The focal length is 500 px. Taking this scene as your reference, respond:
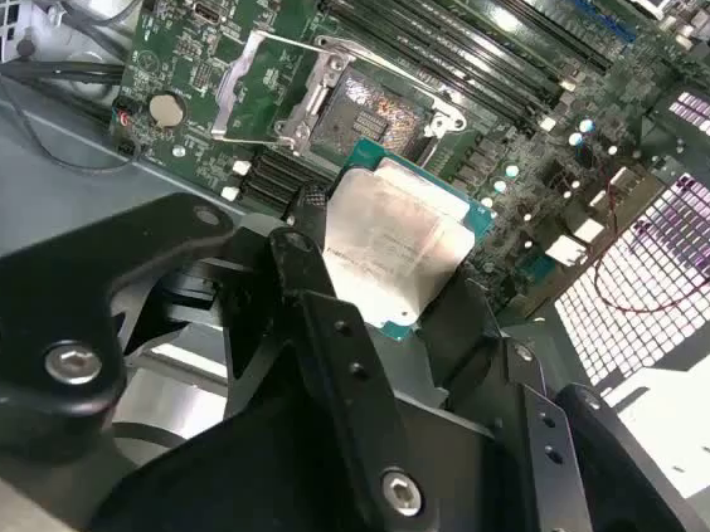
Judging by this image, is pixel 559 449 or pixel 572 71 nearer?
pixel 559 449

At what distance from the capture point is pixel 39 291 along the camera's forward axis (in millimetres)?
67

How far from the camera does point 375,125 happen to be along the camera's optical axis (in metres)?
0.31

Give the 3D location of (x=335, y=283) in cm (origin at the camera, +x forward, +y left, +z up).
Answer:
(14.3, 0.6, -0.5)

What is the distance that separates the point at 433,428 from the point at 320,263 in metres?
0.04

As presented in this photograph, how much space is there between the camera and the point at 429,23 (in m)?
0.27

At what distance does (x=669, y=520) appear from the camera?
0.09m

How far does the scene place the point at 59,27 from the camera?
0.29m

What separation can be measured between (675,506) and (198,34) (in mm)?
298

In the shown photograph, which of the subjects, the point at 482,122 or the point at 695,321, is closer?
the point at 695,321

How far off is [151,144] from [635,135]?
0.995 feet

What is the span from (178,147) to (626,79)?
274 mm

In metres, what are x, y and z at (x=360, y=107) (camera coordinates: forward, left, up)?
(0.300, -0.003, 0.095)

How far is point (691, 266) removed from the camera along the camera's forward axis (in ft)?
0.83

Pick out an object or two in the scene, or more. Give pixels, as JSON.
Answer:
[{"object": "cpu cover", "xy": [233, 89]}]

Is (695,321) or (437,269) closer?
(437,269)

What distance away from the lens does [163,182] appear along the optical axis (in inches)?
12.52

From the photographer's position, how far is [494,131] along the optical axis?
0.31 m
